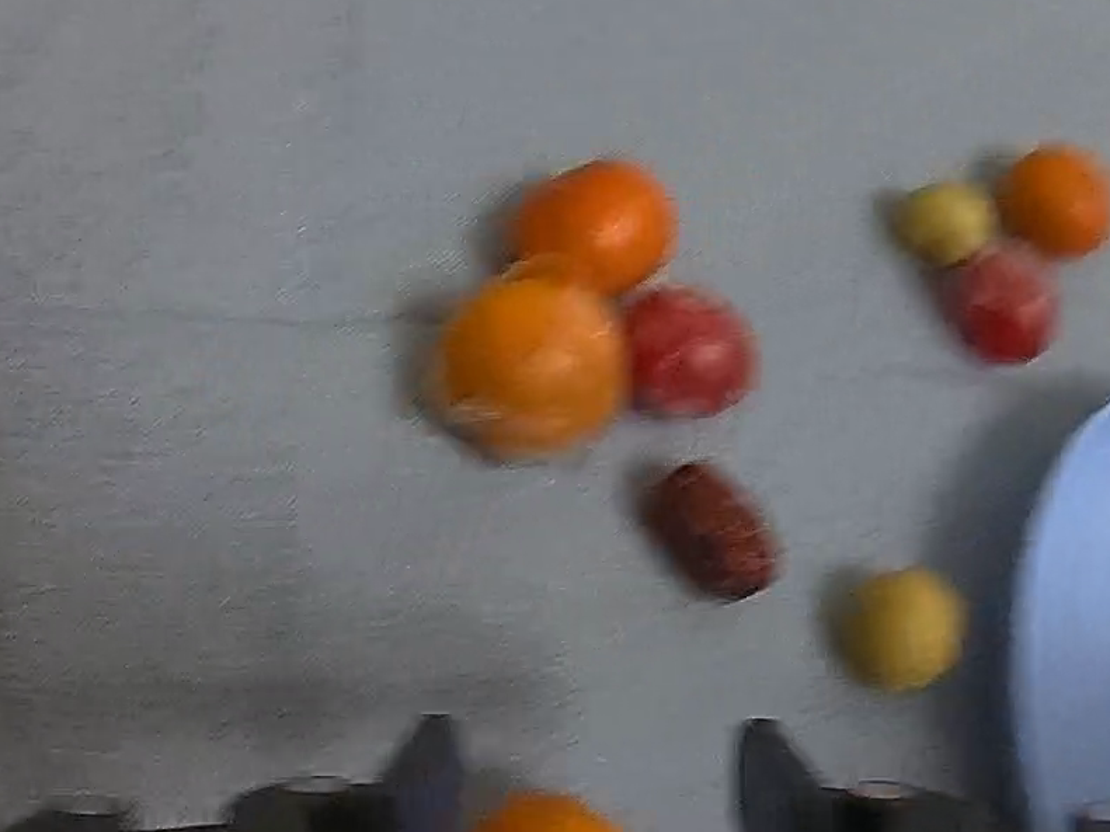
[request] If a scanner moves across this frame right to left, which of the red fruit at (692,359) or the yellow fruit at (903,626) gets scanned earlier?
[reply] the yellow fruit
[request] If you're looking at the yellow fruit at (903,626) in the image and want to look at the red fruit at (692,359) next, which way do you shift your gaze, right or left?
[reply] left
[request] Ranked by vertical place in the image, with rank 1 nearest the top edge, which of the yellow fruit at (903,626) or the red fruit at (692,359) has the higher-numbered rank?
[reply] the yellow fruit
